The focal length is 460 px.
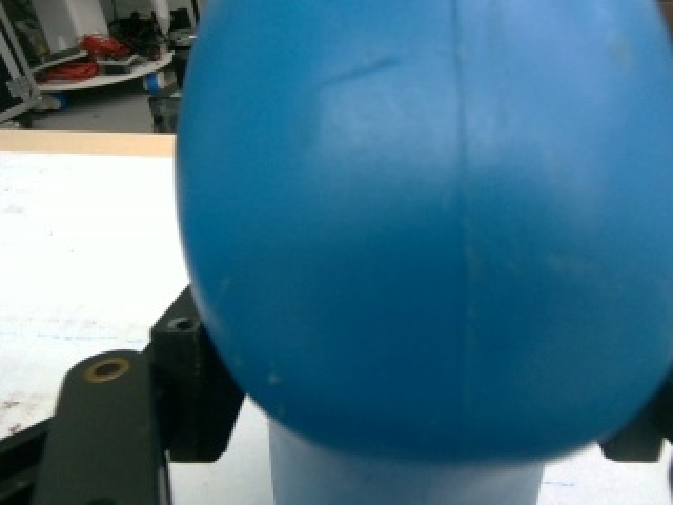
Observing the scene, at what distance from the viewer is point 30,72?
6.442ft

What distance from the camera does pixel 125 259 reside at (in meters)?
0.279

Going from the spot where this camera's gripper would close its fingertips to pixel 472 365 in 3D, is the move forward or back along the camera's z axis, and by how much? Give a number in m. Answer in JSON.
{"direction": "back", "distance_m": 0.065}

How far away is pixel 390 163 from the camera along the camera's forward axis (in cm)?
4.5

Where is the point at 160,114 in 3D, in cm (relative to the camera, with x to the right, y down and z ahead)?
(-55.4, -43.6, 145.9)

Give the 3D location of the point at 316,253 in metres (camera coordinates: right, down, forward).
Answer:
(-0.002, 0.000, 0.047)

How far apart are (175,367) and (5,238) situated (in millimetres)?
301

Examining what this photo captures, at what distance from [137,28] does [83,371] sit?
103.14 inches

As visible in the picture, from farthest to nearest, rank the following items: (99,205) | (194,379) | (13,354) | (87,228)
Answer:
(99,205), (87,228), (13,354), (194,379)

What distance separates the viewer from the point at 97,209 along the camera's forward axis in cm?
32.8

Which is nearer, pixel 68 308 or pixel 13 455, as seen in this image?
pixel 13 455

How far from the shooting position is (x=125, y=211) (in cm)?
32.5

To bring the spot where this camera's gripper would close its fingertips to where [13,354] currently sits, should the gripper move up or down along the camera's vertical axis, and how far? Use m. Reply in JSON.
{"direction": "down", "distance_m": 0.041}

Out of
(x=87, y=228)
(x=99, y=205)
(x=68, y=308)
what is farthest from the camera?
(x=99, y=205)

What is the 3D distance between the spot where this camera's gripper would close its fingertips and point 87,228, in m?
0.267

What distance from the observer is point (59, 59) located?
6.824ft

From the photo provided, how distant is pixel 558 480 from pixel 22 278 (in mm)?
293

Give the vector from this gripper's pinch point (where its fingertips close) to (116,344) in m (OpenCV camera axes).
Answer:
(-0.120, 0.036, 0.114)

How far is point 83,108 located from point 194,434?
93.86 inches

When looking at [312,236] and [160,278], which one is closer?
[312,236]

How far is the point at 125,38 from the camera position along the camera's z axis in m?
2.219

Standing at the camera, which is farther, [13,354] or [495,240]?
[13,354]

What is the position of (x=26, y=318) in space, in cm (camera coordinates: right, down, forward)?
(-16.2, 3.5, 24.2)

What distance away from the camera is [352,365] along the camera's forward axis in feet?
0.161

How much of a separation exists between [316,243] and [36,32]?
103.94 inches

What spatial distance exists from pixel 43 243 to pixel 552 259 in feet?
1.079

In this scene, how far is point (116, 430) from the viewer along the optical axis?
5.6 centimetres
